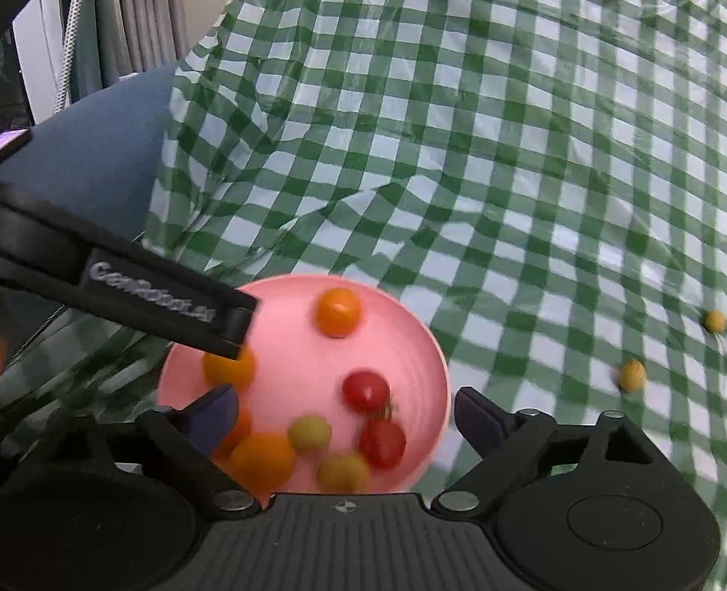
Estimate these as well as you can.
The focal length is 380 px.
Tell me if the surface at [400, 133] is beyond 30 inches from the camera. True or false?
False.
Identify whichever of the surface at [159, 114] and the surface at [512, 85] lies farther from the camera.
The surface at [512, 85].
How long would a straight line from the surface at [385, 449] to the surface at [67, 353] be in inches?
10 inches.
Let me know the depth of the surface at [249, 437]. Give it in inches.
8 inches.
Camera-to-surface at [385, 449] range in inches?
8 inches.
Between the surface at [512, 85] and the surface at [159, 114], what's the distance in inches?
16 inches.
6 inches: is the surface at [67, 353] farther than that from the camera? True or false?
True.
distance from camera to the surface at [322, 463] in inches?
8 inches.
